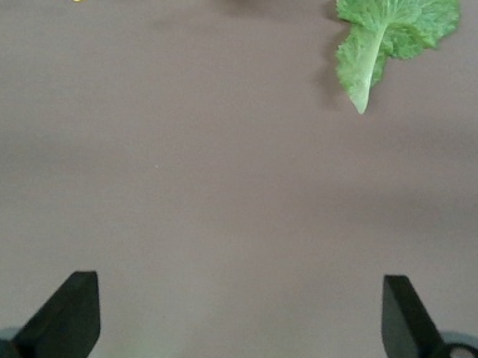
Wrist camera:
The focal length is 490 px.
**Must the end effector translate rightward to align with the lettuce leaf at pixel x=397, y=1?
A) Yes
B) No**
A)

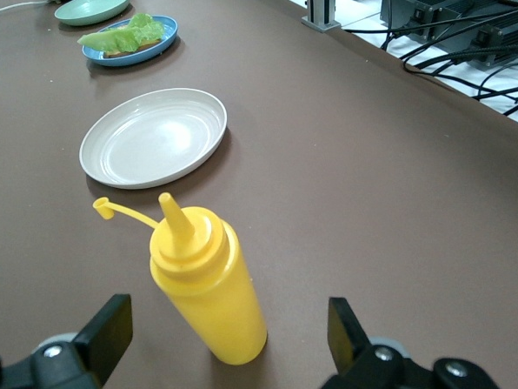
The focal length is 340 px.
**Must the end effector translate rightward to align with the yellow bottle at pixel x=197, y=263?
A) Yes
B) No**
B)

